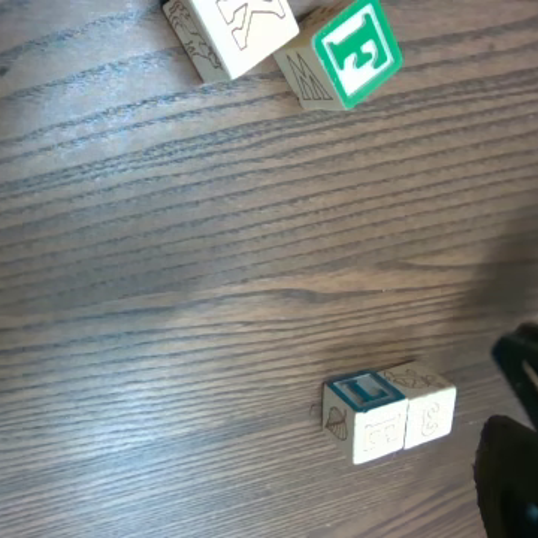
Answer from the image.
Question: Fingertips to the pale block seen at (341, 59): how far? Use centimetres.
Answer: I'd put it at 13.7 centimetres.

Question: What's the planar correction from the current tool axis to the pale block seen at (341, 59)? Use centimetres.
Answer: The alignment correction needed for the pale block seen at (341, 59) in the gripper's own frame is 4.5 centimetres to the right and 6.4 centimetres up.

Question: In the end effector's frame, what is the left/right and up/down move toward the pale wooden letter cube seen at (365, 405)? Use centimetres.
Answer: It's 7.2 centimetres to the right and 8.8 centimetres down.

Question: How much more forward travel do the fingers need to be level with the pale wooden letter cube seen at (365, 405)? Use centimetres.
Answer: Something like 10.8 centimetres.

